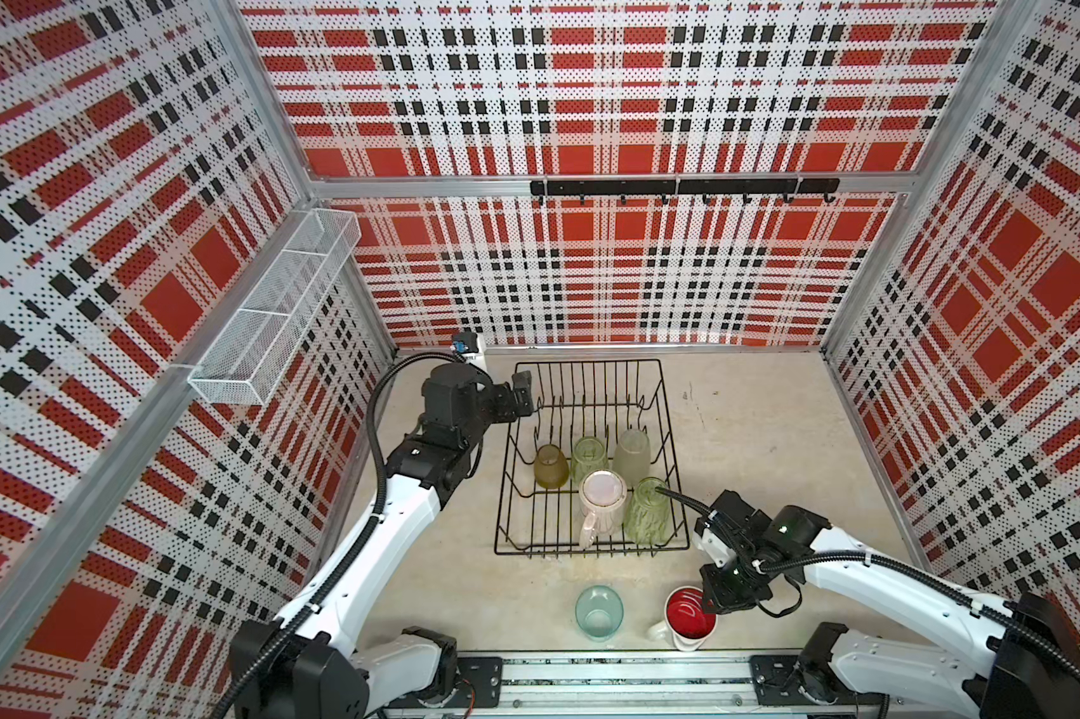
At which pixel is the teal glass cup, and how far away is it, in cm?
(599, 610), 81.6 cm
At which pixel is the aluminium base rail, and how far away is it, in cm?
(645, 706), 73.6 cm
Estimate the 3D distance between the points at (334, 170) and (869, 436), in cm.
130.3
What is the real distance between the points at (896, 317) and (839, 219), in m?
0.246
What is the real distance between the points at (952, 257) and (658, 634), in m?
0.858
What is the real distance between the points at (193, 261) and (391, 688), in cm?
64.4
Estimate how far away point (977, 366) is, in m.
0.803
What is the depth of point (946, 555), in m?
0.880
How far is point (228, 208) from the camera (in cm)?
73.2
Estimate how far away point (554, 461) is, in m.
0.901
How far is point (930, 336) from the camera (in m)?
0.914
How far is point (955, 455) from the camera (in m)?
0.851
